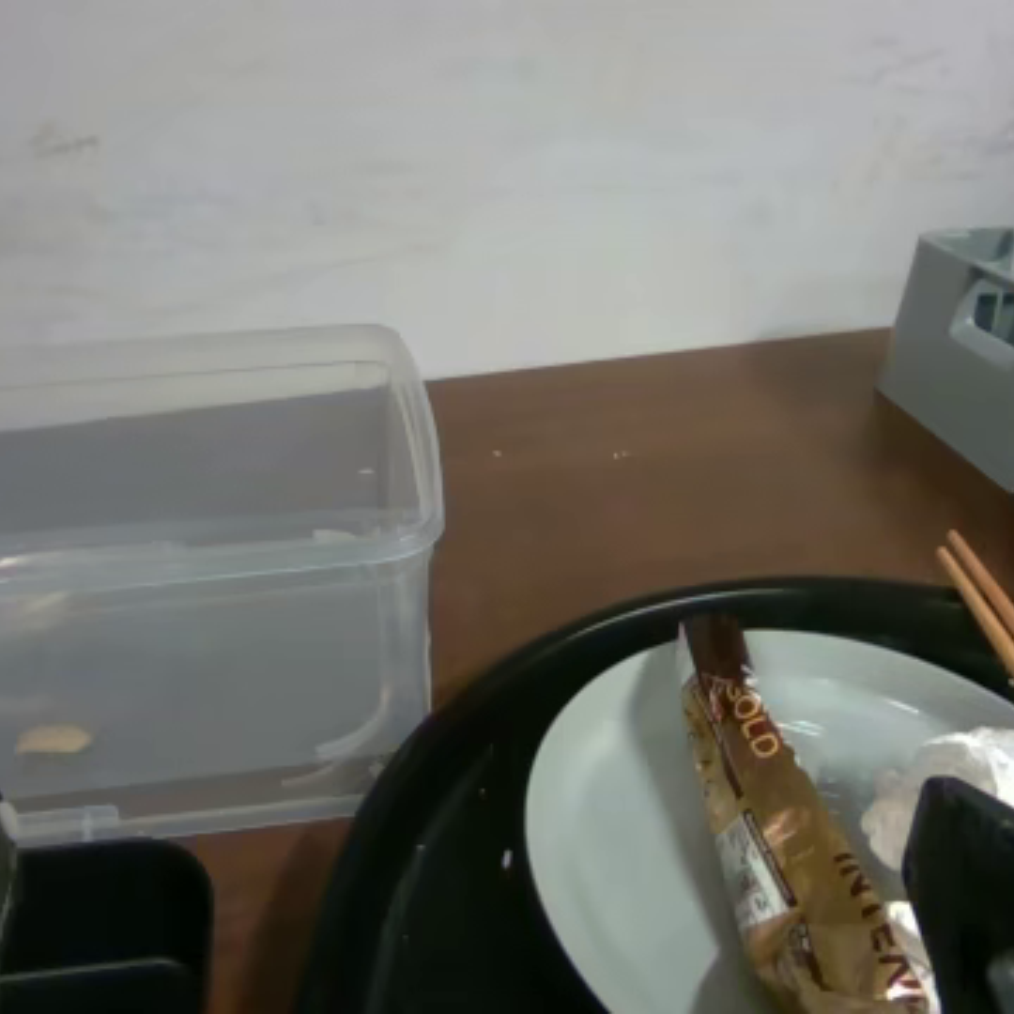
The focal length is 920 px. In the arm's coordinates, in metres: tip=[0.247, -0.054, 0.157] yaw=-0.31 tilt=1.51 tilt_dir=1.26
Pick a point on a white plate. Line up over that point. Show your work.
White plate: pixel (857, 702)
Going straight down, the gripper lands: below the image
Offset right in the image ≈ 0.142 m
Offset up in the image ≈ 0.193 m
Image right, in the arm's axes = (cos(yaw), sin(yaw)) = (cos(-0.31), sin(-0.31)) = (0.952, -0.305)
Image up, in the arm's axes = (-sin(yaw), cos(yaw)) = (0.305, 0.952)
Move = offset right × image right + offset up × image up = 0.142 × (0.952, -0.305) + 0.193 × (0.305, 0.952) = (0.194, 0.140) m
Goal = tip + move = (0.247, -0.054) + (0.194, 0.140) = (0.441, 0.086) m
Distance to move = √(0.194² + 0.140²) = 0.239 m
Lined up to begin with (within 0.02 m)? 0.239 ≥ 0.02, so no
